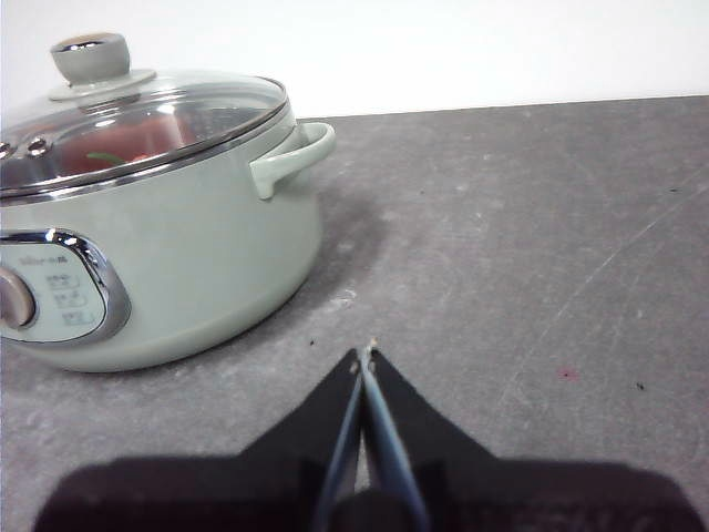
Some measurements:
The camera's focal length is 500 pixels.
- camera depth of the surface at (526, 50): 69 centimeters.
- closest to lens, the surface at (328, 486) or the surface at (379, 453): The surface at (328, 486).
- depth to the surface at (503, 110): 71 centimeters.
- depth difference (the surface at (507, 244) farther than the surface at (157, 253)): 13 centimeters.
- depth of the surface at (465, 196): 50 centimeters.
- 3D distance between the surface at (507, 244) and the surface at (503, 110): 37 centimeters.
